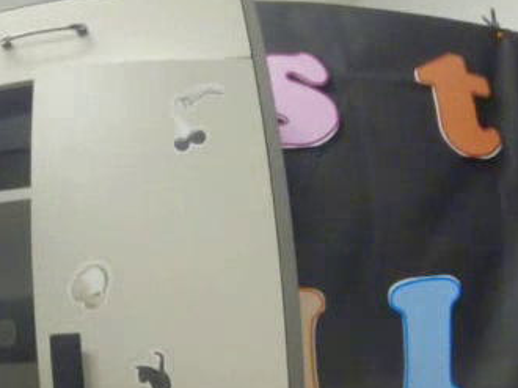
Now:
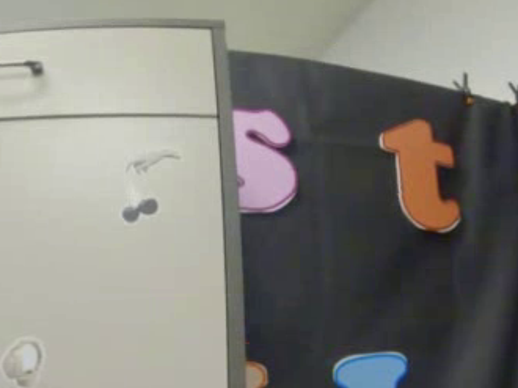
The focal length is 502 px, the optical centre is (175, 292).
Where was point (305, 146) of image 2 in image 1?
[343, 83]
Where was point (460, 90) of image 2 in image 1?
[490, 25]
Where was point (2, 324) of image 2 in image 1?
[71, 254]
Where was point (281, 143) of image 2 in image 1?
[320, 82]
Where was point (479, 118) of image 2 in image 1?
[511, 51]
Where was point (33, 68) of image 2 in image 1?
[78, 30]
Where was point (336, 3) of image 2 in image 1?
out of view
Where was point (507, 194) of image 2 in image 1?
out of view
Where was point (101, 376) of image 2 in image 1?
[164, 293]
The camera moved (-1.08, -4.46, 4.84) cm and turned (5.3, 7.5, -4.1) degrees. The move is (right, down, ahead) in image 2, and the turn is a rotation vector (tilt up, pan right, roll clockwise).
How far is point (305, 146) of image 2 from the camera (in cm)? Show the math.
In image 1: (343, 83)
Lens distortion: too large to triangulate
Depth by eye ≈ 94.3 cm
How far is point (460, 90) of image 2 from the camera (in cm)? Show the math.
In image 1: (490, 25)
Lens distortion: too large to triangulate
Depth by eye ≈ 105.8 cm
